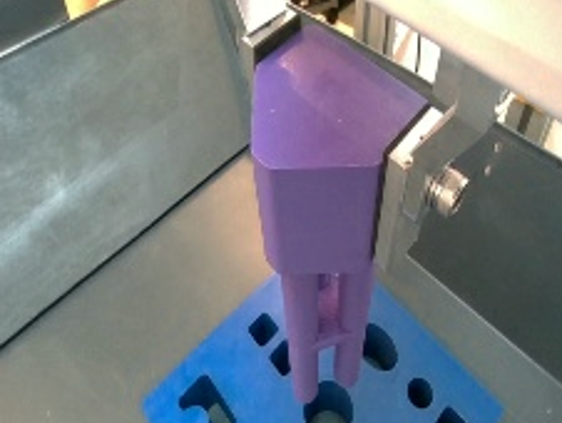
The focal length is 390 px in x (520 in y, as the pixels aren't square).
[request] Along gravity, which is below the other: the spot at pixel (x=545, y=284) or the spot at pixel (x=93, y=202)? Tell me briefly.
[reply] The spot at pixel (x=93, y=202) is lower.
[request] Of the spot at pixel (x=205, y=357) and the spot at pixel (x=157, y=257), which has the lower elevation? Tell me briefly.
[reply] The spot at pixel (x=157, y=257) is lower.
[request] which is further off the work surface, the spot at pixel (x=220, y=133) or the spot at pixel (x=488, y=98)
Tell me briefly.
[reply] It's the spot at pixel (x=488, y=98).
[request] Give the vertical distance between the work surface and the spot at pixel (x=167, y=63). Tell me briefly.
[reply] Its height is 9.8 cm.
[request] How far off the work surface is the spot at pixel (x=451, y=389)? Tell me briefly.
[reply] It's 5.0 cm up.
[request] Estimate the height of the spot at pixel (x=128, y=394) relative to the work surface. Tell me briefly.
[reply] Its height is 0.0 cm.
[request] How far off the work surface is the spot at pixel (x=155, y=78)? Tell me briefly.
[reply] It's 9.4 cm up.
